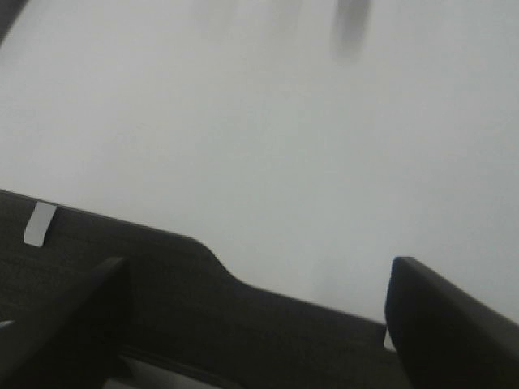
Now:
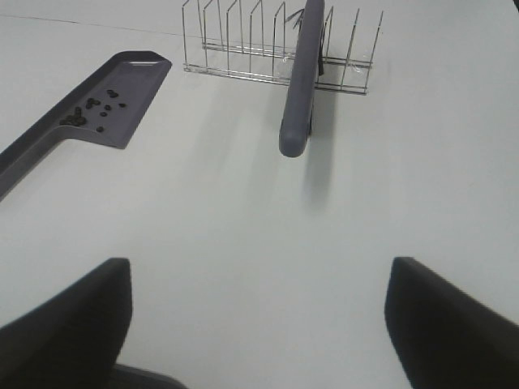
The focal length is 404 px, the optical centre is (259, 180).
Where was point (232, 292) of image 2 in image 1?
[252, 157]
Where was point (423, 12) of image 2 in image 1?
out of view
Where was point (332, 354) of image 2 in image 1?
[357, 221]
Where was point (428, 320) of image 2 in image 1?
on the gripper
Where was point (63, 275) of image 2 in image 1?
[75, 138]
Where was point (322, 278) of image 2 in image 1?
[352, 141]
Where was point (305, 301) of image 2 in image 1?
[331, 167]
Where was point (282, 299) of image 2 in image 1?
[306, 164]
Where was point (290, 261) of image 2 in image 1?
[317, 122]
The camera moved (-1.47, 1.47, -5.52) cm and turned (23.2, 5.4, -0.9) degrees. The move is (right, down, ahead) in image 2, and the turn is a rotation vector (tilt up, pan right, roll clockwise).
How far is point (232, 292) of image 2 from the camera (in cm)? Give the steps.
In image 1: (252, 157)
Lens distortion: small
With the camera's turn undone = (252, 157) rotated by (-23.2, -5.4, 0.9) degrees = (211, 327)
Shift in y = 327 − 292 = 35 px
Pixels from centre = 327 − 180 = 147 px
Depth = (focal length × move down − pixels from centre × move ahead) ÷ shift = (404 × 1.47 − 147 × (-5.52)) ÷ 35 = (593.88 − (-811.44)) ÷ 35 = 1405.32 ÷ 35 = 40.2 cm
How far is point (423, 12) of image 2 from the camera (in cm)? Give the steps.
In image 1: out of view, so can't triangulate
Estimated depth ≈ 81.7 cm
